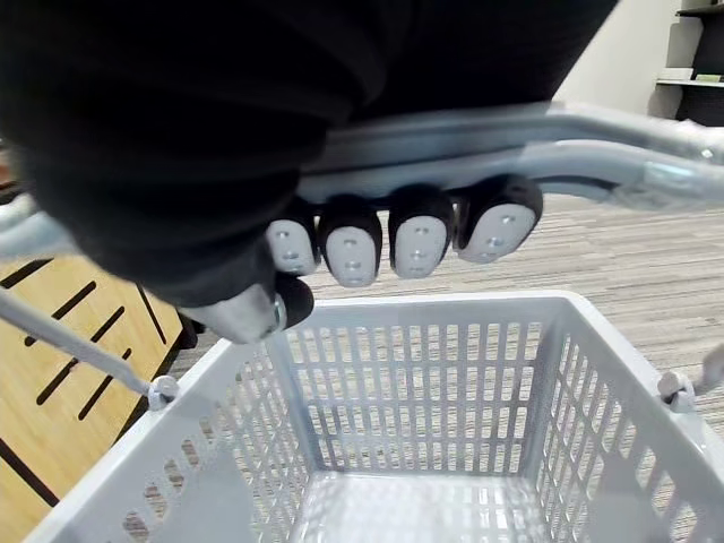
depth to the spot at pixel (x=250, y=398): 26 cm
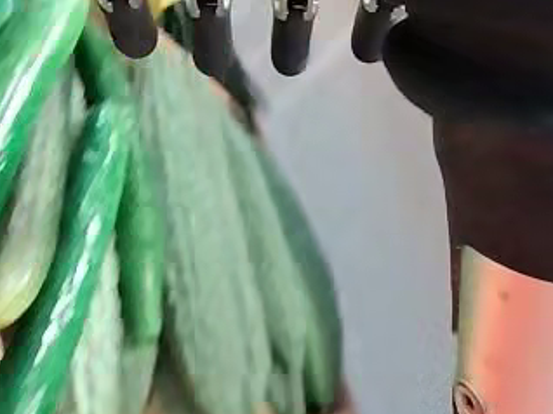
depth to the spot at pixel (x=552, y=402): 11 cm
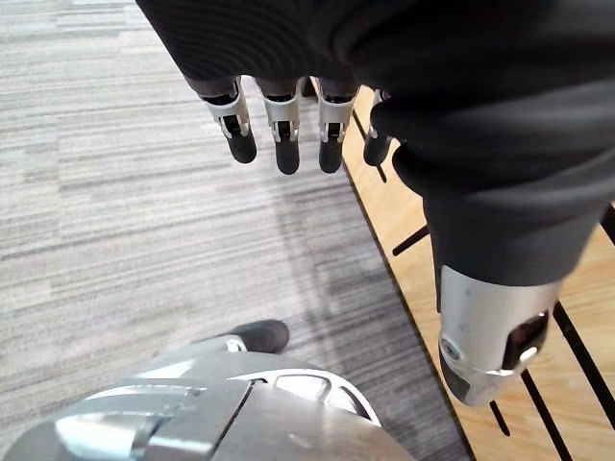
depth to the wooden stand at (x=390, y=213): 56 cm
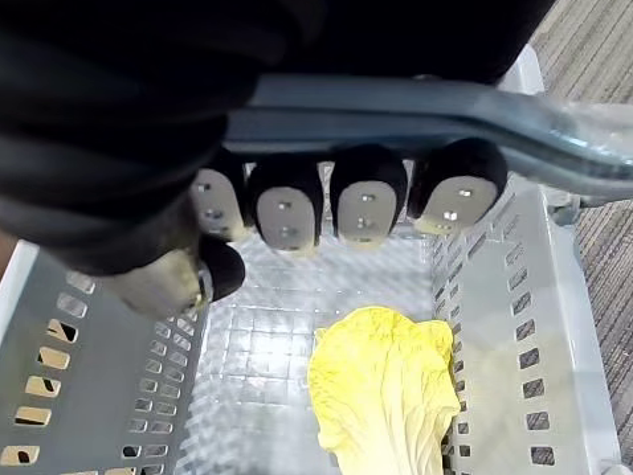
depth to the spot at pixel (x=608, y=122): 8 cm
